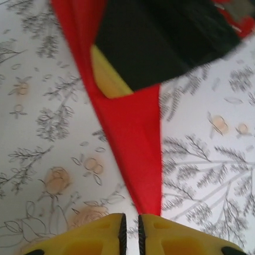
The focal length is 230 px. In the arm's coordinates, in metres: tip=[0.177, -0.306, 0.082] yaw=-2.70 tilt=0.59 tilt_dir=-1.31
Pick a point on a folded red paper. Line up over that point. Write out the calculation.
Folded red paper: at (129, 131)
Spot straight below the gripper: (120, 201)
Error right in the picture ≈ 0.006 m
Error up in the picture ≈ 0.050 m
Picture right, in the arm's axes = (cos(yaw), sin(yaw)) = (cos(-2.70), sin(-2.70)) = (-0.904, -0.427)
Picture up, in the arm's axes = (-sin(yaw), cos(yaw)) = (0.427, -0.904)
Move = error right × picture right + error up × picture up = 0.006 × (-0.904, -0.427) + 0.050 × (0.427, -0.904) = (0.016, -0.048) m
Target = tip + move = (0.177, -0.306) + (0.016, -0.048) = (0.193, -0.354) m
Length of the move = √(0.016² + (-0.048)²) = 0.051 m
Lined up to begin with (within 0.02 m)? 0.051 ≥ 0.02, so no
